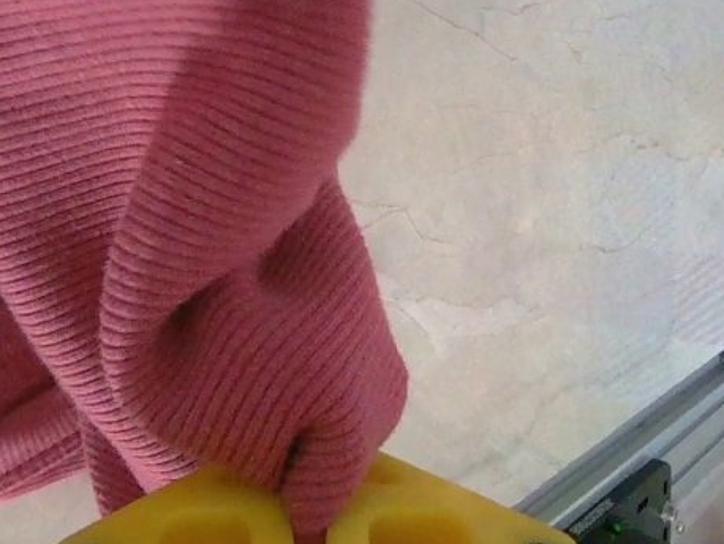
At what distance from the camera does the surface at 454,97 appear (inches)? I'd estimate 10.4 inches.
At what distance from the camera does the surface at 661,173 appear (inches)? I'd estimate 16.3 inches.
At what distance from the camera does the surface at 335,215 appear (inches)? I'd estimate 3.3 inches.
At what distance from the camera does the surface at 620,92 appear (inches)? I'd estimate 14.4 inches.
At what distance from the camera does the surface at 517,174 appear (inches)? I'd estimate 11.9 inches.
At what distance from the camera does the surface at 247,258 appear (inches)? I'd estimate 3.0 inches.
